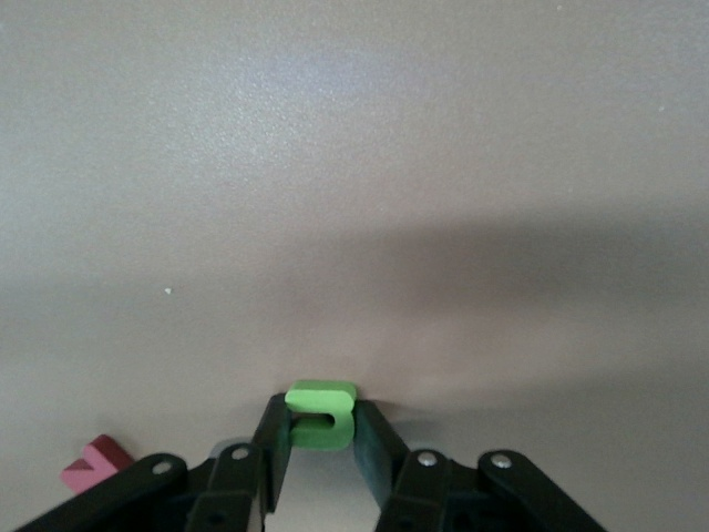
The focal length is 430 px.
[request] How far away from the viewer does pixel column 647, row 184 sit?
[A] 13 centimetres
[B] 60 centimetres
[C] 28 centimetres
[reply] A
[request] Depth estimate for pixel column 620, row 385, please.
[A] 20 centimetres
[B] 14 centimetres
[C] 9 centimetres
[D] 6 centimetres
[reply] B
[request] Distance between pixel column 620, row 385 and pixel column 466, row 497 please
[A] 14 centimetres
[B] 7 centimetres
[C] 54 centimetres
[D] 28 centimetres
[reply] B
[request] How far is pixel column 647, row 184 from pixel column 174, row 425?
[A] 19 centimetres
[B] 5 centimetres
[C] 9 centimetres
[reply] A
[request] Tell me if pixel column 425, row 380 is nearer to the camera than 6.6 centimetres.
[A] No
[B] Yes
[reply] A
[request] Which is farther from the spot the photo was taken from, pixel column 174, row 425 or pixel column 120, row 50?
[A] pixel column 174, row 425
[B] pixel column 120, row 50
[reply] A
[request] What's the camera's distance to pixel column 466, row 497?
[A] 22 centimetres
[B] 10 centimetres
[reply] B
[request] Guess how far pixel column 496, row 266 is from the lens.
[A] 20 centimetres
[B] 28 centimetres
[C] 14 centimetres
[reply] C
